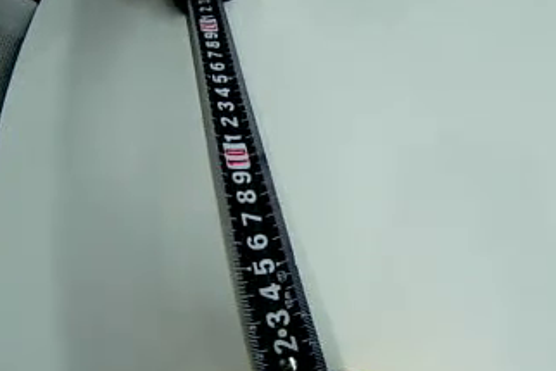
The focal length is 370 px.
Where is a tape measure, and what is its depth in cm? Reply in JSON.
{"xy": [282, 337], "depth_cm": 11.7}
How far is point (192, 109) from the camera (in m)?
0.180
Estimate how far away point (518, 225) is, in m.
0.146
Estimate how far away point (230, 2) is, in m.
0.214
